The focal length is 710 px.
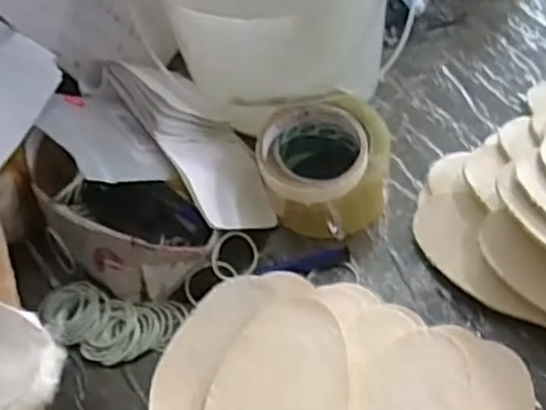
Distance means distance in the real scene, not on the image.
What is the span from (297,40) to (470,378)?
282 mm

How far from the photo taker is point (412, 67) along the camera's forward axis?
2.271ft

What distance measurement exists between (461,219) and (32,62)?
35.0 cm

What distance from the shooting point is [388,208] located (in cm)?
60.6

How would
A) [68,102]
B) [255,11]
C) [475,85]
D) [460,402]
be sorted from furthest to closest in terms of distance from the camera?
[475,85] > [68,102] > [255,11] > [460,402]

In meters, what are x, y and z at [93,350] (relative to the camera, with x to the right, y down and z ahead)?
(-0.136, 0.112, 0.565)

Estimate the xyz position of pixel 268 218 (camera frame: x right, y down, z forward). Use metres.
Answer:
(-0.003, 0.012, 0.605)

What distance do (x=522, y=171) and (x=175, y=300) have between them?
0.951ft

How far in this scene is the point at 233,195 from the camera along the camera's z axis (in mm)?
581

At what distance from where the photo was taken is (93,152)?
55.1cm

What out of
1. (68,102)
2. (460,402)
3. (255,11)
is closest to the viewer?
(460,402)

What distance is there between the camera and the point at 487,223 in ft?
1.762

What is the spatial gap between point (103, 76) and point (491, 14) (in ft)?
1.269

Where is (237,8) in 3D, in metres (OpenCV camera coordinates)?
(-0.023, -0.138, 0.527)

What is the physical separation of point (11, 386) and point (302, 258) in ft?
0.804

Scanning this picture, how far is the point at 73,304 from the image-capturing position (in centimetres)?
58.8

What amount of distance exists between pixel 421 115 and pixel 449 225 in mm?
134

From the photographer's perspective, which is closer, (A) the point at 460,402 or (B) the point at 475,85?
(A) the point at 460,402

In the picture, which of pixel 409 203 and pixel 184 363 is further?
pixel 409 203

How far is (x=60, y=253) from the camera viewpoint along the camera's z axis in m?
0.605

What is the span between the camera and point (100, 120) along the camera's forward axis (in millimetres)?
582

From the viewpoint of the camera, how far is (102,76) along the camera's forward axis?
597 mm

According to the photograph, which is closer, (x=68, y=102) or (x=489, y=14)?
(x=68, y=102)
